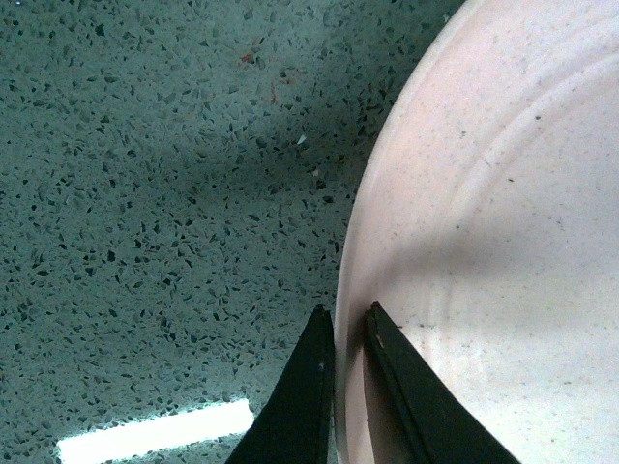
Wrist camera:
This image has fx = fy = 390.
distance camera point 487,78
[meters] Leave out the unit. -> 0.099
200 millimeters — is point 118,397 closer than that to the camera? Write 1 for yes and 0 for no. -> 1
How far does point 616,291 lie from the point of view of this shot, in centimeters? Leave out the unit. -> 11.1
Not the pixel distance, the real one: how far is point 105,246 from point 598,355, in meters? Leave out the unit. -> 0.153
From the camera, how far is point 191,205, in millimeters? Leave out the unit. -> 116
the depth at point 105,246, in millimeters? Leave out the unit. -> 118
